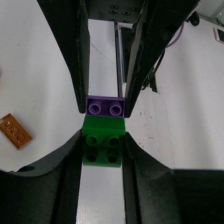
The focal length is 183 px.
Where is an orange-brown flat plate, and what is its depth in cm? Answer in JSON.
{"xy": [13, 132], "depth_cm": 32.9}
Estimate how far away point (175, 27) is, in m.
0.096
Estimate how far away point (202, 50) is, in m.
0.704
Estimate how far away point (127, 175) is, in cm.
10.1
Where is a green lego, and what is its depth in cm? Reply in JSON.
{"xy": [102, 148], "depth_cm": 13.9}
